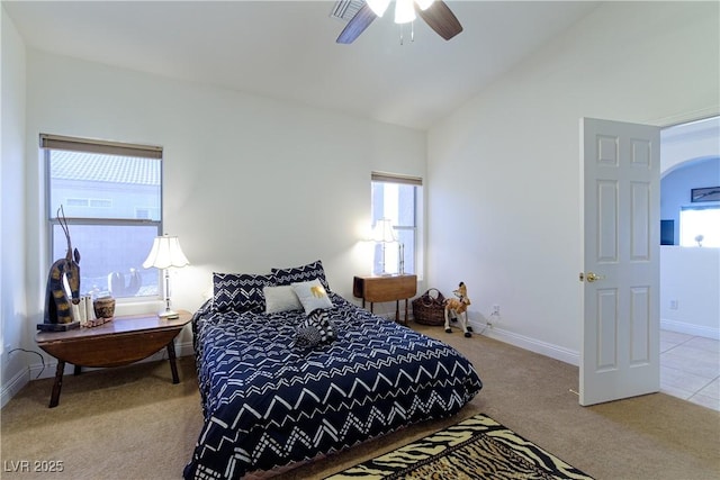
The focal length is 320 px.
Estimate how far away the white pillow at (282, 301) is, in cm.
300.2
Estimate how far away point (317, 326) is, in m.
2.162
